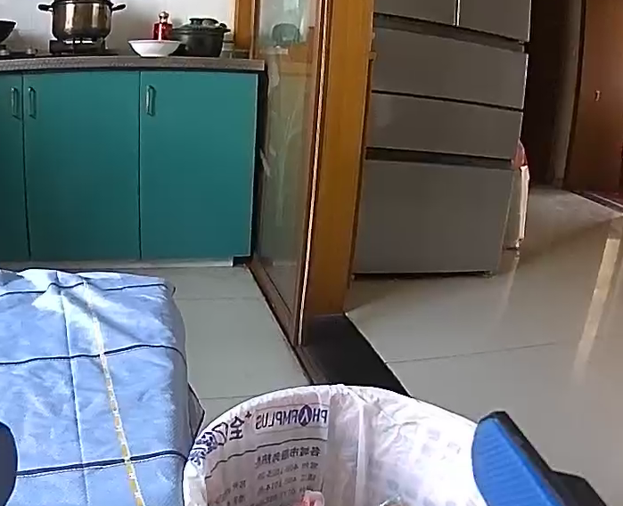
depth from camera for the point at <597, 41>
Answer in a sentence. The range from the camera to the point at <597, 41> is 4.24 m.
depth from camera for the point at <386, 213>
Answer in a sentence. The range from the camera to the point at <386, 213> is 2.03 m.
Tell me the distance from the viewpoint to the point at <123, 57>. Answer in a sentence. The distance from the camera to the point at <123, 57> is 1.75 m.
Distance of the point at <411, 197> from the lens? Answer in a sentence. The distance between the camera and the point at <411, 197> comes out to 2.05 m.
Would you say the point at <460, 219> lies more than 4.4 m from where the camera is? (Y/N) N.
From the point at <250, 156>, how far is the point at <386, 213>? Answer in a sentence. As the crow flies, the point at <250, 156> to the point at <386, 213> is 0.55 m.
